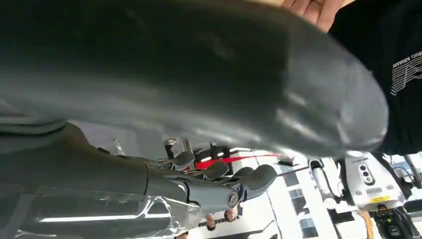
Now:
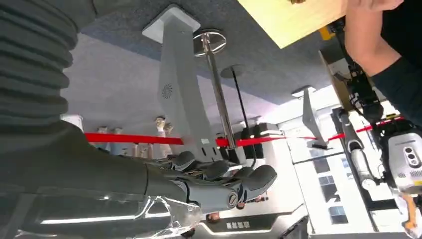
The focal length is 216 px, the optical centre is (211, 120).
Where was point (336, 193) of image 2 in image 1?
[305, 206]
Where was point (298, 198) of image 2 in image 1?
[269, 215]
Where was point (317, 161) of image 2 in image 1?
[286, 176]
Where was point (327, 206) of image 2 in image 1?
[298, 219]
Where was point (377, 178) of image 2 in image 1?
[337, 196]
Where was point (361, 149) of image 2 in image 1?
[321, 168]
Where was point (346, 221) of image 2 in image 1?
[316, 234]
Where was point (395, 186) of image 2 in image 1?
[353, 204]
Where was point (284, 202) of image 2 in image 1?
[255, 221]
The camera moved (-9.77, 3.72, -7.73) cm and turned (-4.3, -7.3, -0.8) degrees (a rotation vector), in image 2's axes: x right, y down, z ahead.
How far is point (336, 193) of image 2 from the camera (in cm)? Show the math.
Same point in image 1: (305, 206)
Lens distortion: small
Corrected for the turn = (305, 206) rotated by (4.3, 7.3, 0.8) degrees = (335, 194)
Disparity in x = 335 - 336 = -1 px, too small to triangulate
Estimated depth ≈ 494.4 cm
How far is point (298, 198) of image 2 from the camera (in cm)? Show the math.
Same point in image 1: (269, 215)
Lens distortion: small
Corrected for the turn = (269, 215) rotated by (4.3, 7.3, 0.8) degrees = (296, 201)
Disparity in y = 201 - 198 = 3 px, too small to triangulate
Estimated depth ≈ 531.4 cm
